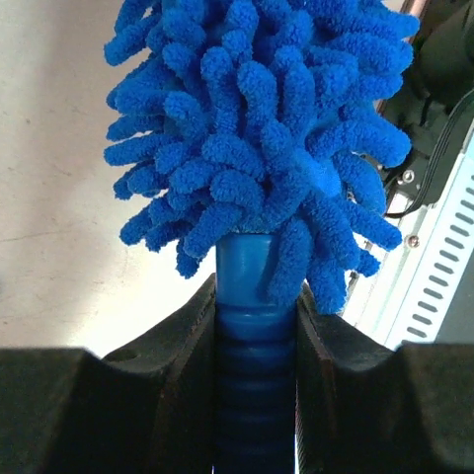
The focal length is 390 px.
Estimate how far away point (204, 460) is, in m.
0.092
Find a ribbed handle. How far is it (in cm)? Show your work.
Location: (254, 330)
Opposite edges: (216, 353), (294, 354)
Apparent size = sqrt((294 - 216)^2 + (354 - 353)^2) = 78 px
Real size: about 2.2 cm
Depth = focal length * real size / apparent size = 390 * 2.2 / 78 = 11.0 cm
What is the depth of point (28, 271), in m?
0.261
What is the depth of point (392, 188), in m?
0.295
